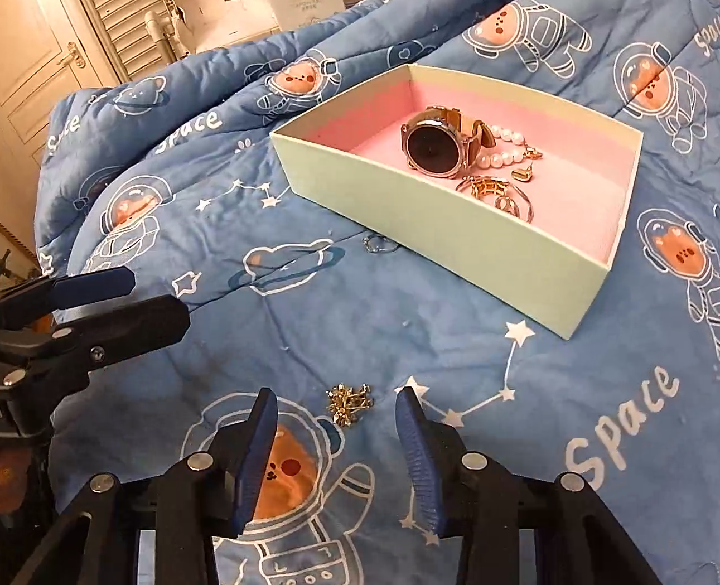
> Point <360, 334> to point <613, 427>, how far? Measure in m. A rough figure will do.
Close to 0.12 m.
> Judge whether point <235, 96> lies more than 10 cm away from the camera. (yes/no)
yes
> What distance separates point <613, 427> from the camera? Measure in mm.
Roughly 104 mm from the viewpoint.
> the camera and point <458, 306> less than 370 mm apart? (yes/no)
yes
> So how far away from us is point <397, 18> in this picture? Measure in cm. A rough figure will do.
Roughly 24 cm.
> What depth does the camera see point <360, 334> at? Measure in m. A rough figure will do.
About 0.15 m.
